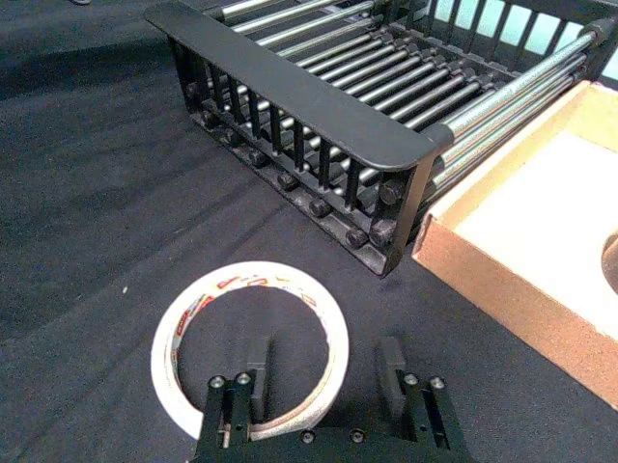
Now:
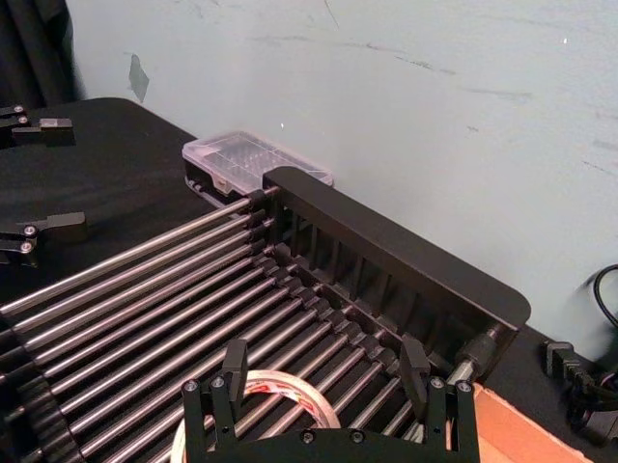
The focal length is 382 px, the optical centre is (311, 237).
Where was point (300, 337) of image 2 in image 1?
[423, 81]
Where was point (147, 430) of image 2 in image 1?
hidden
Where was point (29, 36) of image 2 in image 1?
out of view
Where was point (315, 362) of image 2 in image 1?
[440, 89]
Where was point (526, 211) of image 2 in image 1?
out of view
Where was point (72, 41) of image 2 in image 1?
out of view
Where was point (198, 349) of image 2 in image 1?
[344, 81]
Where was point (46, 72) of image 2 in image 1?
out of view
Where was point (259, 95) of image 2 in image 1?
out of view
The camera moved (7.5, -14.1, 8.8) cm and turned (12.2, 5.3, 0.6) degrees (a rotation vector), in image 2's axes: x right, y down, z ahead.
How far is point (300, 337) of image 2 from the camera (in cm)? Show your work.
Match in image 1: (423, 81)
Lens distortion: small
Without the rotation = (423, 81) rotated by (-12.2, -5.3, -0.6) degrees = (379, 171)
Parallax in y = 171 - 337 = -166 px
Pixels from centre = 171 - 237 = -66 px
Depth = (focal length · move down - pixels from centre · move ahead) / parallax = (382 · (-14.1) - (-66) · 8.8) / (-166) = (-5386.2 - (-580.8)) / (-166) = -4805.4 / (-166) = 28.9 cm
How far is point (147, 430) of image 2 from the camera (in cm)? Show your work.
Match in image 1: hidden, so can't triangulate
Depth by eye ≈ 22.1 cm
